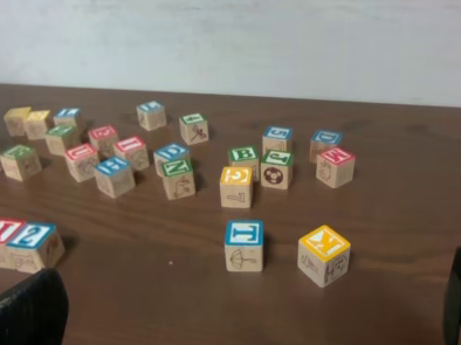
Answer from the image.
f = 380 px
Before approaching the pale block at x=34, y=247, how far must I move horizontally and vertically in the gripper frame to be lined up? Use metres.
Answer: left 0.171m and down 0.124m
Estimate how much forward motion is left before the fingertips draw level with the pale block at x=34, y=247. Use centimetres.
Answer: around 17.3cm
